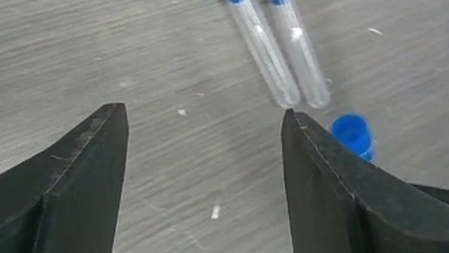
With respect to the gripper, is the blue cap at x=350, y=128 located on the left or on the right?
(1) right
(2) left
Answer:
1
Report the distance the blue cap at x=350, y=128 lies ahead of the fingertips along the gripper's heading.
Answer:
0.017 m.
